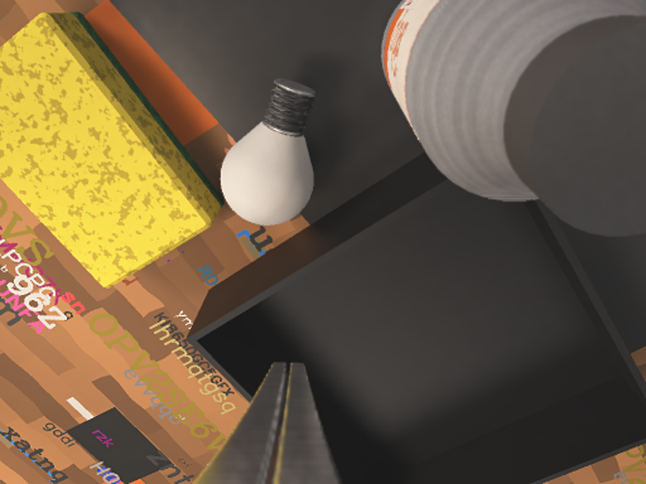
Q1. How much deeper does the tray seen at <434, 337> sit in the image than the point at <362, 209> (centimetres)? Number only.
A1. 4.9

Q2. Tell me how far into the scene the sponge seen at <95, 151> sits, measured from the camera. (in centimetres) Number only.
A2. 19.1

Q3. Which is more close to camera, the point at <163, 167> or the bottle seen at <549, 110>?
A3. bottle seen at <549, 110>

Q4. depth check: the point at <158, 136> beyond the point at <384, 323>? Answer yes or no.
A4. no

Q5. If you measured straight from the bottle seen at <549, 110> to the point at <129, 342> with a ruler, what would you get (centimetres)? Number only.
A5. 25.2

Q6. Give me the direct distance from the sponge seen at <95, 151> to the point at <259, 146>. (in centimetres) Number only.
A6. 6.6

